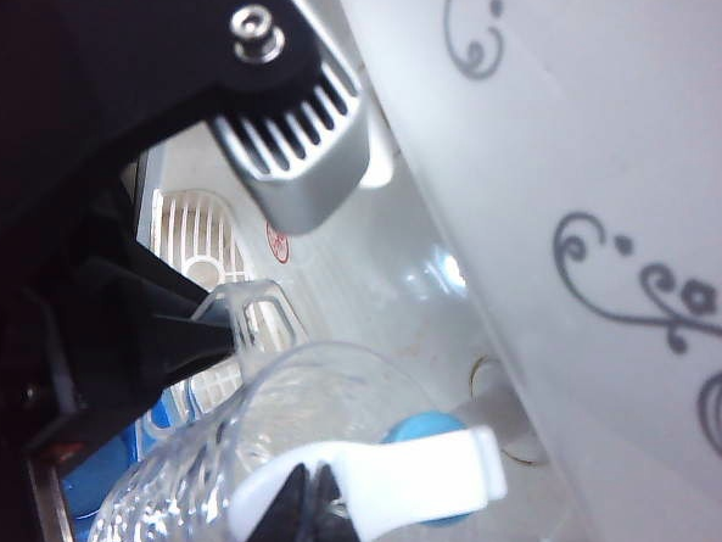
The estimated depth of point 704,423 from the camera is 7.2 centimeters.
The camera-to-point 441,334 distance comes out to 18.1 centimeters.
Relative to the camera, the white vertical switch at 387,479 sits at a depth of 9.8 centimeters.
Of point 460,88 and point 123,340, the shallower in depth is point 460,88.
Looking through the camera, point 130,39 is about 7.7 centimeters away.
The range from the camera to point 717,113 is 6.1 centimeters.
